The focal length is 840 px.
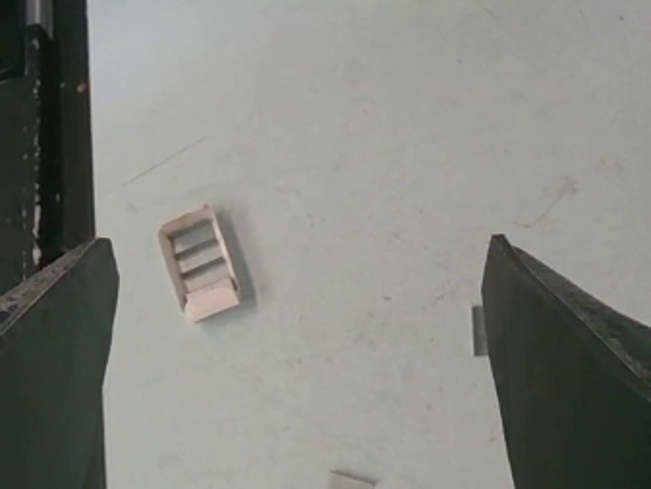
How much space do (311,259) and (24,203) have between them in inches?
7.29

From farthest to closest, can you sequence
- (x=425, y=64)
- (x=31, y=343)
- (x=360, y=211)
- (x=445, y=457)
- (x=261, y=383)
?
(x=425, y=64), (x=360, y=211), (x=261, y=383), (x=445, y=457), (x=31, y=343)

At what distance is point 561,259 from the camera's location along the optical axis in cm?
43.5

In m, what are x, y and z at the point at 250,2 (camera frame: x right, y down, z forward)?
(-0.050, -0.159, 0.537)

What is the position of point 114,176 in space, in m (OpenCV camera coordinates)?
(-0.128, -0.042, 0.502)

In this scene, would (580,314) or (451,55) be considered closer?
(580,314)

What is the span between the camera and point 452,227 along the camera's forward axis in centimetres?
45.2

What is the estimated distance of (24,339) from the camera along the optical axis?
0.100m

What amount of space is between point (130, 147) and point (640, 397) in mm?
456

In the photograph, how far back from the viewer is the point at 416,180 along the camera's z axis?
46.6 cm

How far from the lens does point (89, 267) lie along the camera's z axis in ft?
0.429

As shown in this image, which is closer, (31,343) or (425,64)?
(31,343)

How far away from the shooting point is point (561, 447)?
109mm

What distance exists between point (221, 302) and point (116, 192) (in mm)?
108

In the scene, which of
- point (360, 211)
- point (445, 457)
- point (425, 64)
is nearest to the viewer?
point (445, 457)

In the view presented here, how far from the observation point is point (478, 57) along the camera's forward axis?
0.491 m

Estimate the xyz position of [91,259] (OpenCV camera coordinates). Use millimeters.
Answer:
(-38, 2, 134)

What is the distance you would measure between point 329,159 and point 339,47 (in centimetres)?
7.9

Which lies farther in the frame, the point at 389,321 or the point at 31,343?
the point at 389,321

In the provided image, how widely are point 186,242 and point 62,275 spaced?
354mm

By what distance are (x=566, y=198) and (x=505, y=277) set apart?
33.0 centimetres

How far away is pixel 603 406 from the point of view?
0.306ft

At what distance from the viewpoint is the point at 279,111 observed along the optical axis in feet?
1.642
